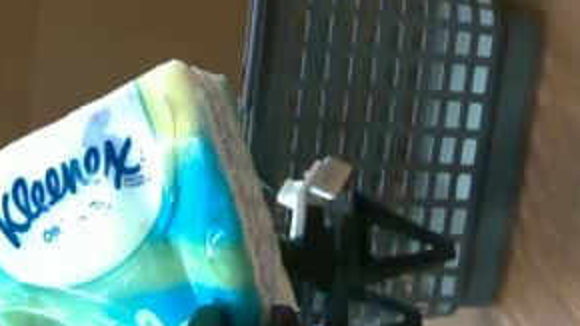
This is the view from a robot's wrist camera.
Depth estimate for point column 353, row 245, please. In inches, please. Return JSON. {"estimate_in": 16.9}
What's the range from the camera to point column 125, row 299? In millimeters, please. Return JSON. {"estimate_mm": 98}
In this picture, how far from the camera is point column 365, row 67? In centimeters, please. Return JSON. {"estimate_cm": 61.5}
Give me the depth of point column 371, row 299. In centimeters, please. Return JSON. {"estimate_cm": 51.6}
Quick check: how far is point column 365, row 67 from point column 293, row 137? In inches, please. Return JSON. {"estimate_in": 3.7}
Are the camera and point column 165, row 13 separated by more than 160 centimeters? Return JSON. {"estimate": false}
